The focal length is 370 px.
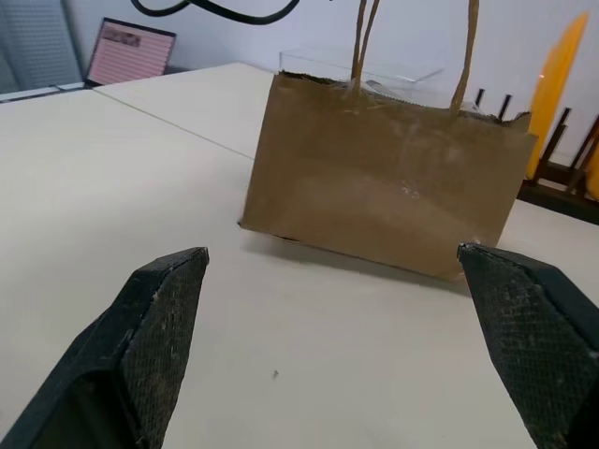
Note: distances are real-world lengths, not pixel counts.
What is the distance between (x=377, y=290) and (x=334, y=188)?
8.7 cm

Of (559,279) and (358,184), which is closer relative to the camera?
(559,279)

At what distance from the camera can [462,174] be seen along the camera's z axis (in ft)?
0.918

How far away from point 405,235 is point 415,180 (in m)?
0.045

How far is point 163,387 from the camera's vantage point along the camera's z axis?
71 mm

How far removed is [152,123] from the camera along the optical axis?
21.83 inches

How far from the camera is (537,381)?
6.9 cm

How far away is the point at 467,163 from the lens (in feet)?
0.908

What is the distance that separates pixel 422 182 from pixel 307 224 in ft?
0.317

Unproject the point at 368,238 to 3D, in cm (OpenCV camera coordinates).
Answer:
(6.0, 1.0, 30.8)

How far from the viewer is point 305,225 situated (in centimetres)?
31.0

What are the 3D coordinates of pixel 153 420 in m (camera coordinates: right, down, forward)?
(-0.026, 0.036, 0.067)

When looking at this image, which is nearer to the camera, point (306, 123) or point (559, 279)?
point (559, 279)

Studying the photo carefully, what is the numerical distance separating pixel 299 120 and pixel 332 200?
68mm

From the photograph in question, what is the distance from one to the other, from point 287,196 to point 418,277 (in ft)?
0.414

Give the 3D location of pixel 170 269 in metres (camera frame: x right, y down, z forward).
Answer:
(-0.026, 0.009, 0.078)

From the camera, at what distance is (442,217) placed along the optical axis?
0.957 ft

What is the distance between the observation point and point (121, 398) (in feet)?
0.194

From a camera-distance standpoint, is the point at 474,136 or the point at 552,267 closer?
the point at 552,267

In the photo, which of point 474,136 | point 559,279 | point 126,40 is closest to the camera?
point 559,279

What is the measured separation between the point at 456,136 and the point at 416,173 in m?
0.039

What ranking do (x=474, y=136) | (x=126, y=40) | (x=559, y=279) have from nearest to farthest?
(x=559, y=279) → (x=474, y=136) → (x=126, y=40)

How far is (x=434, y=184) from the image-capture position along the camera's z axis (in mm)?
285
